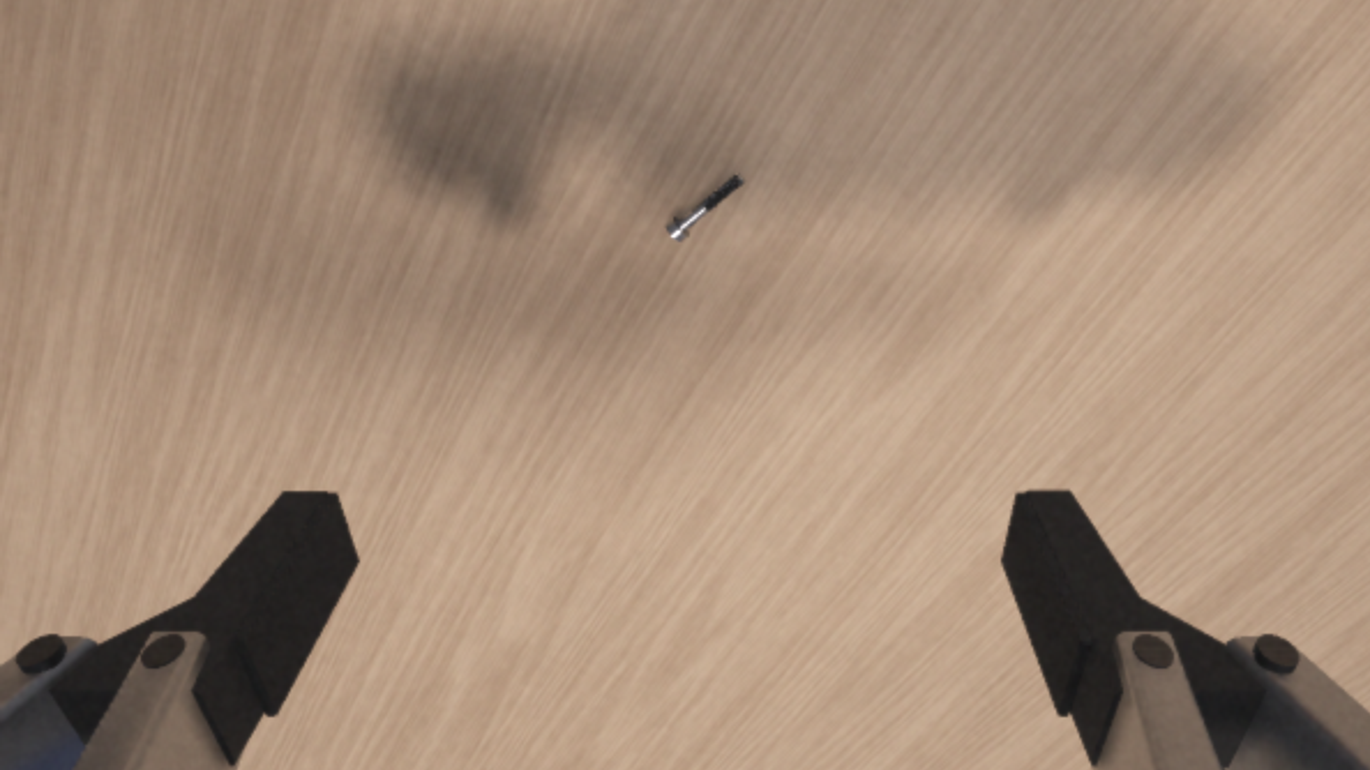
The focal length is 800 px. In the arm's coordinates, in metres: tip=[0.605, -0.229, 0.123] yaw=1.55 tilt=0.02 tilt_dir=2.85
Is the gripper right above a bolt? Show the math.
Bolt: pixel (702, 208)
Spot straight below the gripper: (698, 298)
Error right in the image ≈ 0.002 m
Error up in the image ≈ 0.026 m
Image right, in the arm's axes = (cos(yaw), sin(yaw)) = (cos(1.55), sin(1.55)) = (0.021, 1.000)
Image up, in the arm's axes = (-sin(yaw), cos(yaw)) = (-1.000, 0.021)
Move = error right × image right + error up × image up = 0.002 × (0.021, 1.000) + 0.026 × (-1.000, 0.021) = (-0.026, 0.003) m
Goal = tip + move = (0.605, -0.229) + (-0.026, 0.003) = (0.579, -0.226) m
Length of the move = √((-0.026)² + 0.003²) = 0.026 m
Lined up (within 0.02 m)? 0.026 ≥ 0.02, so no
